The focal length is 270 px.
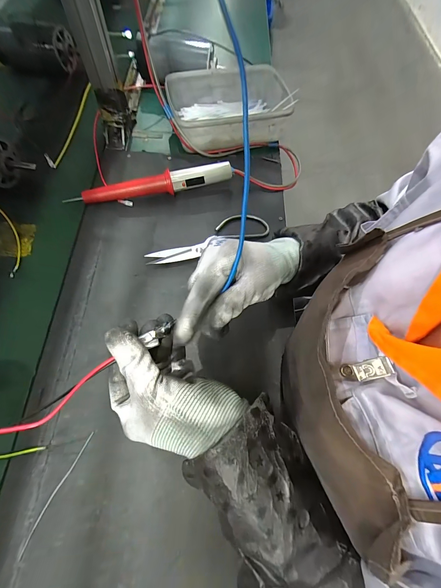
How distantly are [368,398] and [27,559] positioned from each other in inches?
14.40

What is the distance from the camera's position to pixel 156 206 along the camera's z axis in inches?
18.56

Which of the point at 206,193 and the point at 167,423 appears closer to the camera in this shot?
the point at 167,423

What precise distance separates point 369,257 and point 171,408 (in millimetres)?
192

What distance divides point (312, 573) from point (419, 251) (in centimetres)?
23.9

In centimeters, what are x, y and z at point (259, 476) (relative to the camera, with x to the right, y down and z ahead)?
(2.8, 12.9, 19.4)

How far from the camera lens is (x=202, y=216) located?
0.472m

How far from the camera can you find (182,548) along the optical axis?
0.285 m

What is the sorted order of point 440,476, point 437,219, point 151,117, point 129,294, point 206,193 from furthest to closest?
point 151,117 > point 206,193 > point 129,294 > point 437,219 > point 440,476

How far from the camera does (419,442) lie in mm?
149

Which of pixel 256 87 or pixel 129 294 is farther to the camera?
pixel 256 87

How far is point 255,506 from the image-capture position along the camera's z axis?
191 mm

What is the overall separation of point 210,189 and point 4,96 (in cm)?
53.0

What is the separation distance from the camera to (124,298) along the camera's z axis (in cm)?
39.8

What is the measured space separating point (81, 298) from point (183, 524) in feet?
1.008

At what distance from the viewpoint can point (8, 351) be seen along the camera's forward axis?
14.37 inches

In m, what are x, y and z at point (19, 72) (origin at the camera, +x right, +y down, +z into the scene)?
(-0.464, -0.509, 0.631)

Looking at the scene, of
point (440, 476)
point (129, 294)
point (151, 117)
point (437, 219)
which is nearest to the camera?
point (440, 476)

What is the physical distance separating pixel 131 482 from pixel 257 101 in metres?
0.717

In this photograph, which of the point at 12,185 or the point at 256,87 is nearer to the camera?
the point at 12,185

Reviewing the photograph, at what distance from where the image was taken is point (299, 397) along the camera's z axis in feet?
0.801

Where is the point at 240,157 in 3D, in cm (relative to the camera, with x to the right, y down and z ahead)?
(4.1, -27.0, 54.3)

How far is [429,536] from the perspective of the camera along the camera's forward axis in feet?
0.450
